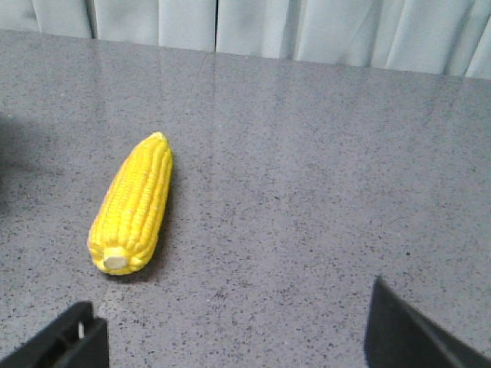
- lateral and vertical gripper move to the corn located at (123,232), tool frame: left 7.7 cm, down 6.2 cm
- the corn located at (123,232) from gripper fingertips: 22.3 cm
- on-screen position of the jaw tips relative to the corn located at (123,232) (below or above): below
